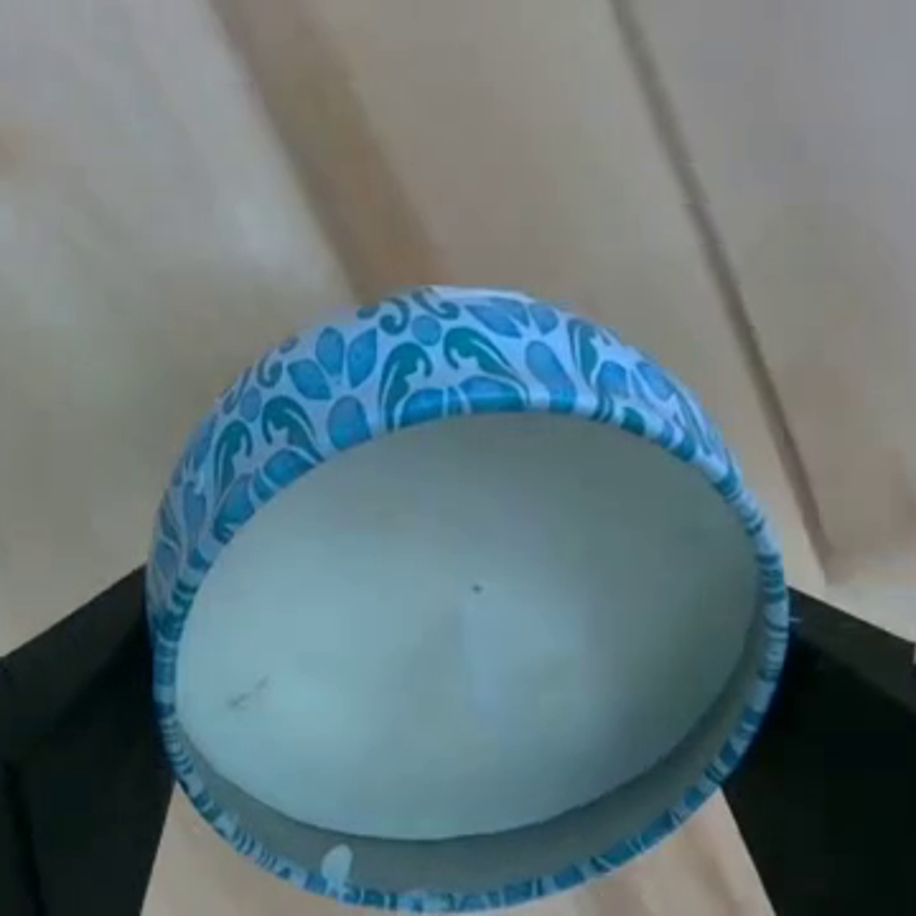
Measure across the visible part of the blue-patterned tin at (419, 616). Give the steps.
Physical size ≈ 5.8 cm
Edges: (161, 720), (745, 486)
Apparent size = √((745 − 161)² + (720 − 486)²) = 629 px
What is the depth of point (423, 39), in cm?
10.4
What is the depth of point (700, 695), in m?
0.087
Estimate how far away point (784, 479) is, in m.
0.118
